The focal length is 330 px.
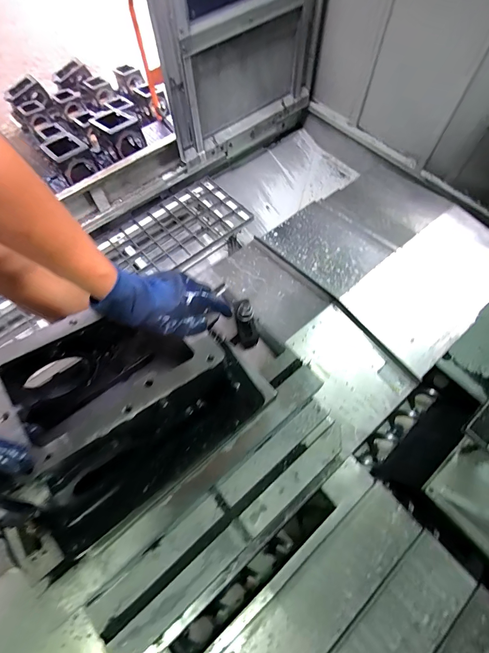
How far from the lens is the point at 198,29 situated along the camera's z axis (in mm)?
1111

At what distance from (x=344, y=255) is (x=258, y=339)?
599 mm

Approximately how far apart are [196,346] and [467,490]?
3.970 ft

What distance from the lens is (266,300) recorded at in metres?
1.07

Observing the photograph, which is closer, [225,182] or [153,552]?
[153,552]

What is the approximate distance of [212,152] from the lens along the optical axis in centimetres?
144.0

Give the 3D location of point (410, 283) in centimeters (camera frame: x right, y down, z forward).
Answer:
(54.2, -14.0, 106.9)

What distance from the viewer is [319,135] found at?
5.511 feet

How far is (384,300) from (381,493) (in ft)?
2.05

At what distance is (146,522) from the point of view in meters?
0.55

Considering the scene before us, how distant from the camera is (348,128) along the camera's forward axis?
153.5 centimetres

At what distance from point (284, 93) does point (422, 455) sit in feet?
5.32

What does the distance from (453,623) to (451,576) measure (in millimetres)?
107

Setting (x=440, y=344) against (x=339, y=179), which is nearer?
(x=440, y=344)

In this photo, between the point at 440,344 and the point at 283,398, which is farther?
the point at 440,344

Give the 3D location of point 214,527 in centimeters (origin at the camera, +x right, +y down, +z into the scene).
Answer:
(-6.1, 40.4, 65.8)

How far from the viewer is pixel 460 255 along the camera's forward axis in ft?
3.69

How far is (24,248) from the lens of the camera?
0.33 meters

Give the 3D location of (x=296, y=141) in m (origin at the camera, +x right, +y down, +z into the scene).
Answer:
(0.281, -0.993, 1.755)

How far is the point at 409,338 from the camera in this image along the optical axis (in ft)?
3.28

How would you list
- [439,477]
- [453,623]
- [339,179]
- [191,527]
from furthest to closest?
1. [339,179]
2. [439,477]
3. [453,623]
4. [191,527]

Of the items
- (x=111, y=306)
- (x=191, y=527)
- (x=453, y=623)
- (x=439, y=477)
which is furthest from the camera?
(x=439, y=477)

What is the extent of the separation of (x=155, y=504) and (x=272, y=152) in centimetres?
170.8
